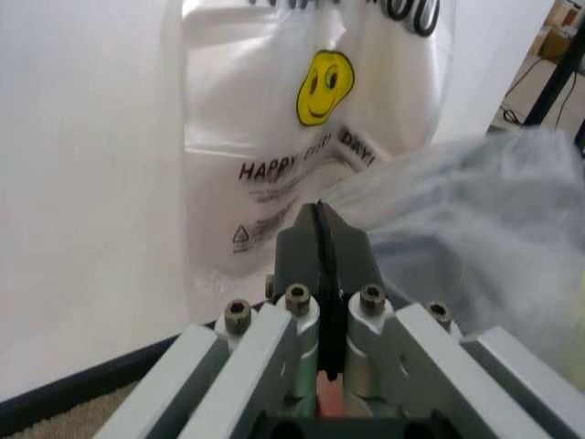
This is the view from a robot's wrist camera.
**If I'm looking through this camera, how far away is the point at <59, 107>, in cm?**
approx. 23.6 cm

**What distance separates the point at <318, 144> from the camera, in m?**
approx. 0.364 m

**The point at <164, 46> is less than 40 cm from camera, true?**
yes

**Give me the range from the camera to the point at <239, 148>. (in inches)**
approx. 11.1 in

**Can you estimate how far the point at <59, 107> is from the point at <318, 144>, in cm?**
approx. 25.5 cm

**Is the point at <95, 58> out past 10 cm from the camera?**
yes

